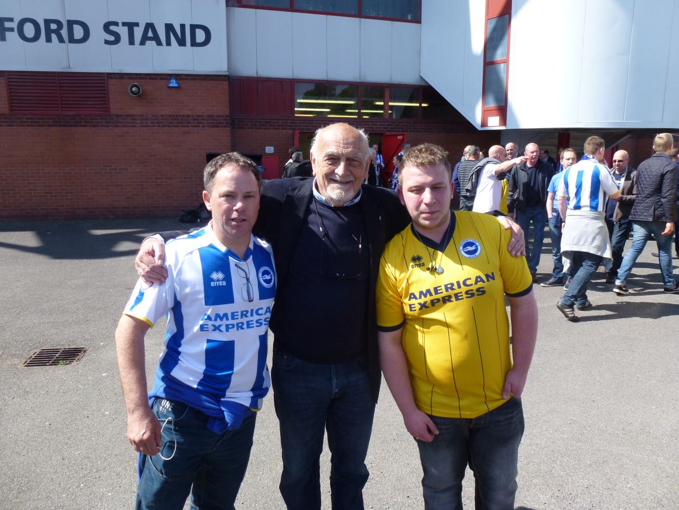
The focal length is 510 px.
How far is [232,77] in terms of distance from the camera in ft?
42.0

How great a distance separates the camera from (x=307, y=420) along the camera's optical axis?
233 cm

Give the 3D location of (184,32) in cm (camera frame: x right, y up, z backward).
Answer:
(-361, 516, -1190)

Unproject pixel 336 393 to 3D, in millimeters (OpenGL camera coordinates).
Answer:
(-11, -625, -2314)

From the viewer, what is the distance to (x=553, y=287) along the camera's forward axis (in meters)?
7.27

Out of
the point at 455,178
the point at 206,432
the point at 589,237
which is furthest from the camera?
the point at 455,178

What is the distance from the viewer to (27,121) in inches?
464

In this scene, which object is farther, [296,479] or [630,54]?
[630,54]

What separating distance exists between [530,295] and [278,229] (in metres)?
1.15

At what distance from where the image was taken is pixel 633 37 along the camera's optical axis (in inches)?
420

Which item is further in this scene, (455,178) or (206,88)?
(206,88)

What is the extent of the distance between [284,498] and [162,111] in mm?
11503

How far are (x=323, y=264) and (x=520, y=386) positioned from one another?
99 centimetres

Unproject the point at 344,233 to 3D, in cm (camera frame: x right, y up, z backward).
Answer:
(2, 10, -231)

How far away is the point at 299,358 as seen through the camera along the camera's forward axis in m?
2.34

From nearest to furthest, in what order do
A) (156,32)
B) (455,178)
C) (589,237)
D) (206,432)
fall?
(206,432)
(589,237)
(455,178)
(156,32)

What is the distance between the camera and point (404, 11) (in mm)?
13922

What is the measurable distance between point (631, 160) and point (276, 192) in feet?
54.6

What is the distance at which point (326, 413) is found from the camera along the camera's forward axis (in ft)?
7.86

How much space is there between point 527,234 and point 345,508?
28.3 feet

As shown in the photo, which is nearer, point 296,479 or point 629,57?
point 296,479

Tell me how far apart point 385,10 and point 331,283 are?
1325 centimetres

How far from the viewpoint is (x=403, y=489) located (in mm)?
2938
